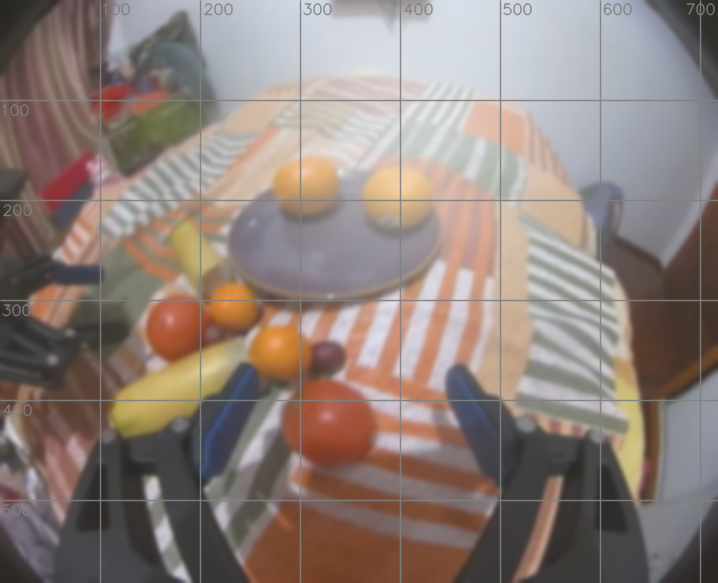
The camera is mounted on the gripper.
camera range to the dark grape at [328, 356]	161 millimetres
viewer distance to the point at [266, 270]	213 millimetres
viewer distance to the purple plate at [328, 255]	233 millimetres
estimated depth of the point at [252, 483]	121 millimetres
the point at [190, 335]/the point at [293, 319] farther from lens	the point at [293, 319]
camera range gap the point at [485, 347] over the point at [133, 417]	54 millimetres
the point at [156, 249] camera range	260 millimetres
